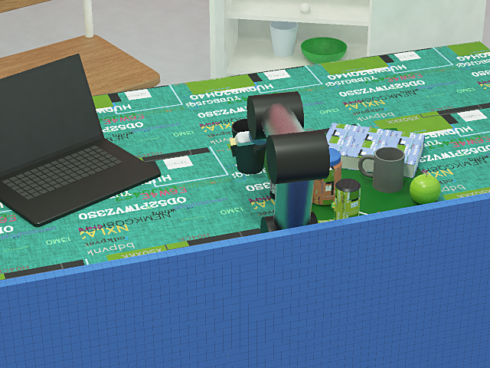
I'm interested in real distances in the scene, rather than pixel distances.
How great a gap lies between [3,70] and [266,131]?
1.58 m

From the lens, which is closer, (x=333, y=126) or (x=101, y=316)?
(x=101, y=316)

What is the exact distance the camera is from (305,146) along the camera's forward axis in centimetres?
220.0

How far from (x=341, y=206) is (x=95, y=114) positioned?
74.2cm

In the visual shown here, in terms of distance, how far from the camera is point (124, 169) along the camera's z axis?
2866mm

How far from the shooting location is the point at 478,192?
279.7cm

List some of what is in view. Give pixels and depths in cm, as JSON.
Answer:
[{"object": "book", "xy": [371, 141], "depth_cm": 293.6}, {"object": "mug", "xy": [386, 169], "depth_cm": 276.6}]

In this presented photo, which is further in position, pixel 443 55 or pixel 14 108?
pixel 443 55

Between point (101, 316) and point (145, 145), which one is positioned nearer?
point (101, 316)

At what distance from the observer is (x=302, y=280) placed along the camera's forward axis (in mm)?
2256

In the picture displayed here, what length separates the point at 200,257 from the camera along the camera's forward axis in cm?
215.7

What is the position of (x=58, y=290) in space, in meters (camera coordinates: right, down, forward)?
(-0.319, 0.183, 2.096)

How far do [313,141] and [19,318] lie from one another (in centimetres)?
60.5

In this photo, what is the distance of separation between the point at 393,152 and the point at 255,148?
328 mm

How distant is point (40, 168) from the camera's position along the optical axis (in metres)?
2.87

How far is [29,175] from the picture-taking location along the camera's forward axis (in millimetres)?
2839

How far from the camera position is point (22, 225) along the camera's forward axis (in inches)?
105.43

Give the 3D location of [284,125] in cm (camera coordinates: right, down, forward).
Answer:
(7.4, -11.0, 230.8)
